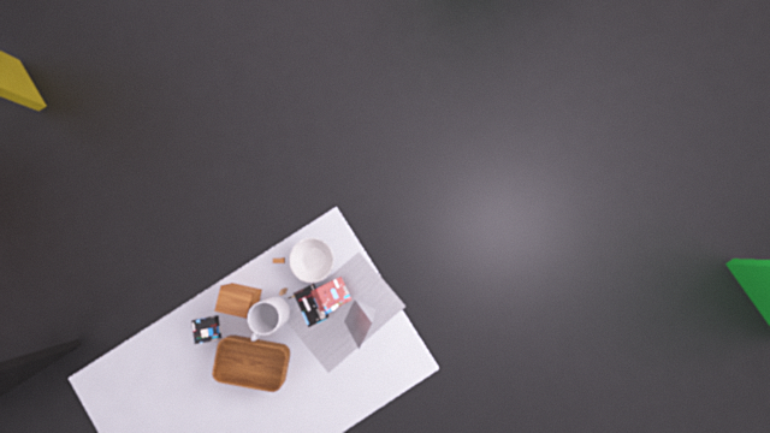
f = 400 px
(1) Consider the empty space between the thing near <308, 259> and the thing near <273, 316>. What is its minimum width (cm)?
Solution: 8
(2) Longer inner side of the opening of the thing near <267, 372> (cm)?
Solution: 19
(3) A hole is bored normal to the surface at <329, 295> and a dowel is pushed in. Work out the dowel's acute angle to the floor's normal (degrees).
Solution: 37
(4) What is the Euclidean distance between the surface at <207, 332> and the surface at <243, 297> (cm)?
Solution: 17
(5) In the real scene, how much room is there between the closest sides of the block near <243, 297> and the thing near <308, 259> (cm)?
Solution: 11
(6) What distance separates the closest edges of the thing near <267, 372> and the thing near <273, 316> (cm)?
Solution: 1
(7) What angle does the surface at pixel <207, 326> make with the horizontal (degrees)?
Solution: 0
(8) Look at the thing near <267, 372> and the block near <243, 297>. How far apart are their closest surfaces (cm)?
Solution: 7
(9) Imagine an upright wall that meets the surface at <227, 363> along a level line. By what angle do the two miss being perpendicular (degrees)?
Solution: 1
